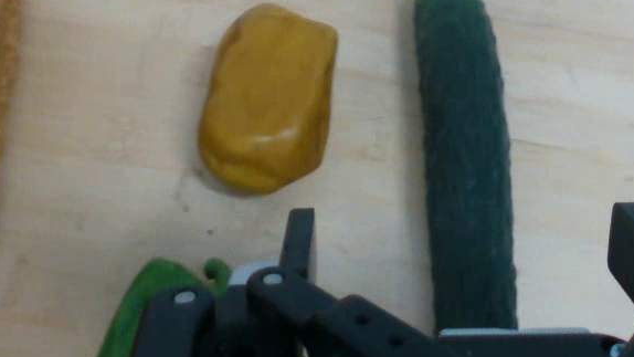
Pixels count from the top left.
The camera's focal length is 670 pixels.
The estimated width of the yellow-brown potato near <267, 101> is 2.2 inches.
The longest measurement of the yellow-brown potato near <267, 101> is around 3.4 inches.
The straight-line distance between the yellow-brown potato near <267, 101> and the long dark green cucumber near <466, 139> is 3.5 inches.
